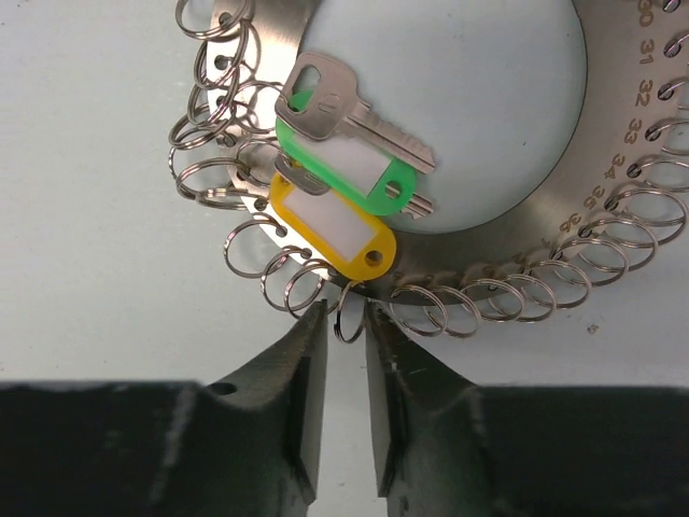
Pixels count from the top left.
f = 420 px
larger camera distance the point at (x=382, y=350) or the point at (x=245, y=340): the point at (x=245, y=340)
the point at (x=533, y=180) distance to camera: 136 millimeters
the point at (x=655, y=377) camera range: 161 millimeters
